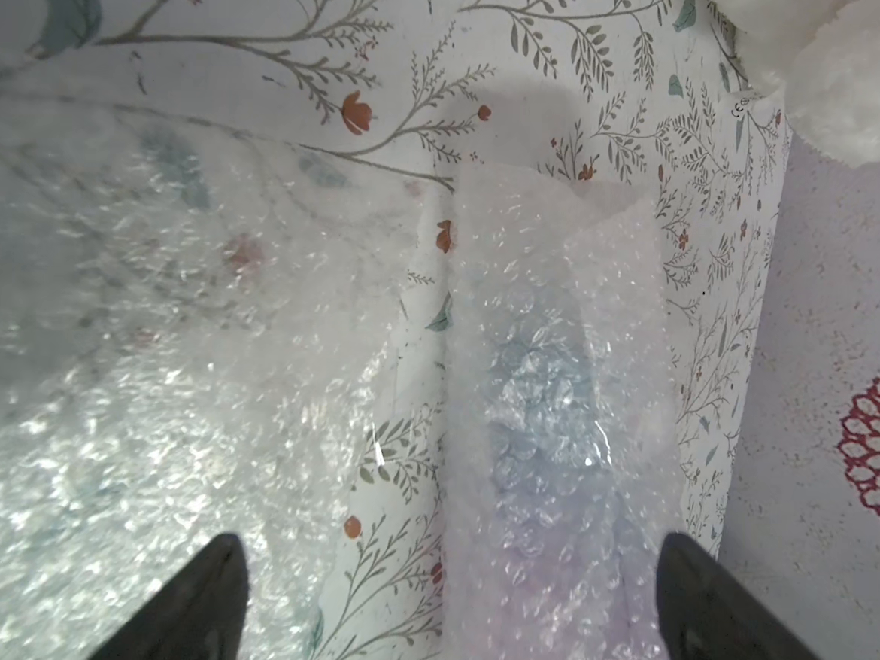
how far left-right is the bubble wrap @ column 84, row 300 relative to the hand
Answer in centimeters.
left: 8.4 cm

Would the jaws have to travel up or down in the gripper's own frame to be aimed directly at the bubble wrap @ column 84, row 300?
up

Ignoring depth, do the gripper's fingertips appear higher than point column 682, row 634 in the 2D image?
yes

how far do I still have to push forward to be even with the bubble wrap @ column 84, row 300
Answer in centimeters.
around 3.7 cm

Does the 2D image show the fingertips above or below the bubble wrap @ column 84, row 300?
below

